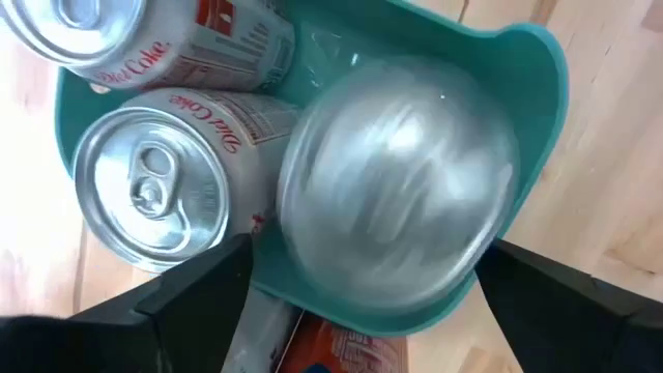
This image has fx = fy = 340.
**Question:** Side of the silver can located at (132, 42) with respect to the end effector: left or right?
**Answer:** Compared with the jaws, the silver can located at (132, 42) is off to the left.

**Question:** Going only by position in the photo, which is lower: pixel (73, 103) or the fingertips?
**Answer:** In the photo, the fingertips appear lower than pixel (73, 103).

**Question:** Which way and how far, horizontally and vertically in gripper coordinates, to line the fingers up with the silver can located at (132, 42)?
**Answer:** To line the gripper up with the silver can located at (132, 42) in its own frame, it should move 6.7 cm left and 6.2 cm up.

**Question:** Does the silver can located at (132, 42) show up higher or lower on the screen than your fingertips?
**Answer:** In the photo, the silver can located at (132, 42) appears higher than the fingertips.

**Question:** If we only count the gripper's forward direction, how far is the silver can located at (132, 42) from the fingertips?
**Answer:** Projected onto the approach axis, the distance from the fingertips to the silver can located at (132, 42) comes to 0.5 cm.

